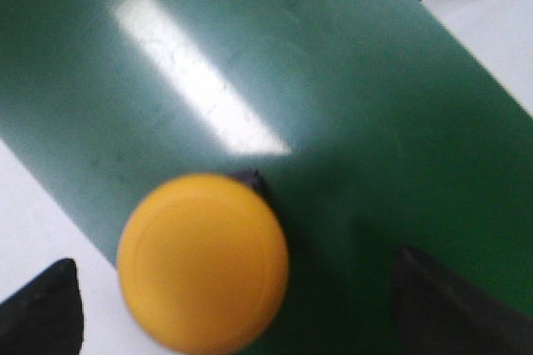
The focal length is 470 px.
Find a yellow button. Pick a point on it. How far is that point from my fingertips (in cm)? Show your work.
Where the fingertips would meet: at (240, 289), depth: about 11.7 cm
Yellow button: at (203, 260), depth: about 10.3 cm
Forward = object depth - fingertip depth = 10.3 - 11.7 = -1.4 cm
Right of the fingertips: about -0.8 cm
Down from the fingertips: about -1.0 cm
Total distance = sqrt(forward^2 + right^2 + down^2) = sqrt((-1.4)^2 + (-0.8)^2 + (-1.0)^2) = 1.9 cm
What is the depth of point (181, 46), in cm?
17.0
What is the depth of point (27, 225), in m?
0.25
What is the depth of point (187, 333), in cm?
10.3
